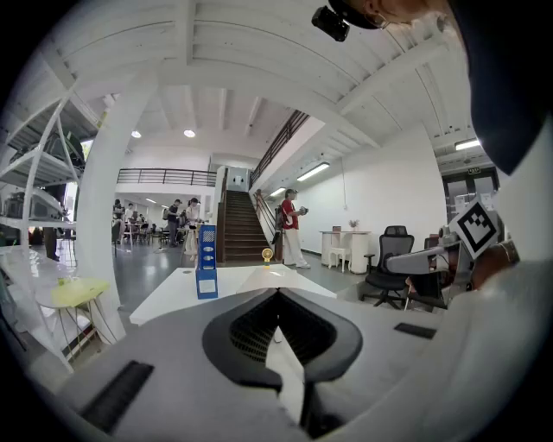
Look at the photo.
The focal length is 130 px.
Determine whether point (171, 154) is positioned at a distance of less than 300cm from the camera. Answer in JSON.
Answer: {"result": false}
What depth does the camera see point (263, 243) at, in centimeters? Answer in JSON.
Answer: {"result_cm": 355.2}
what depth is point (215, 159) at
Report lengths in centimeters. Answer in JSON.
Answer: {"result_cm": 710.1}
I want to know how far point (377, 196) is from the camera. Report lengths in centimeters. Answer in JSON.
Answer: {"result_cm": 211.8}
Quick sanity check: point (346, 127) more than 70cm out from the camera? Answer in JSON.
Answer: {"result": true}
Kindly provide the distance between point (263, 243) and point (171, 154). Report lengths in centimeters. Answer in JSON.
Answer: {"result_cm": 685.5}
